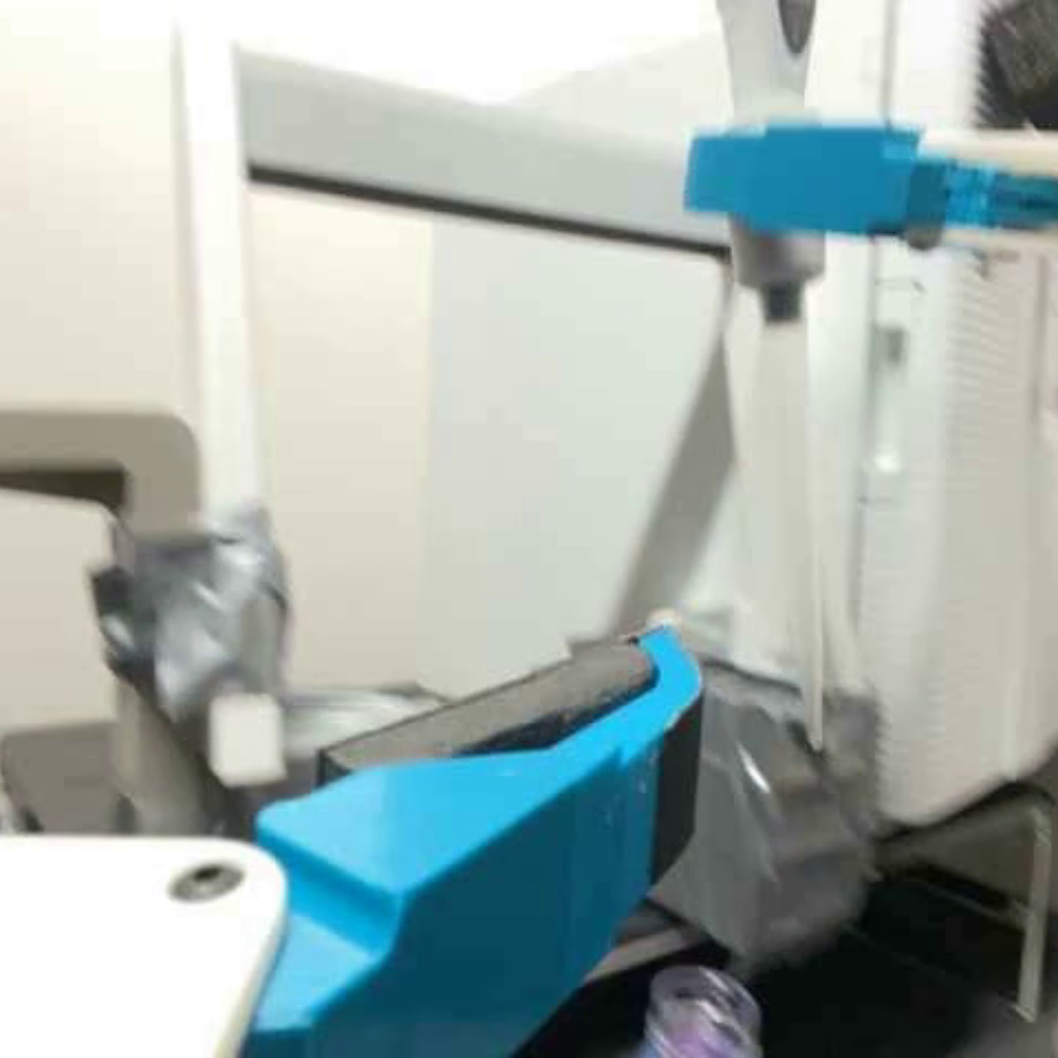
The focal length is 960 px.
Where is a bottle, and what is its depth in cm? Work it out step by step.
Pixel: (702, 1015)
Opposite edges: (649, 1011), (757, 1011)
Span in pixels = 757 - 649 = 108 px
Physical span ≈ 3.8 cm
Depth = focal length · physical span / span in pixels = 960 · 3.8 / 108 = 33.8 cm
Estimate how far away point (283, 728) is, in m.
0.352
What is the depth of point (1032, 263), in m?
0.533
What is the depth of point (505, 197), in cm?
42.4
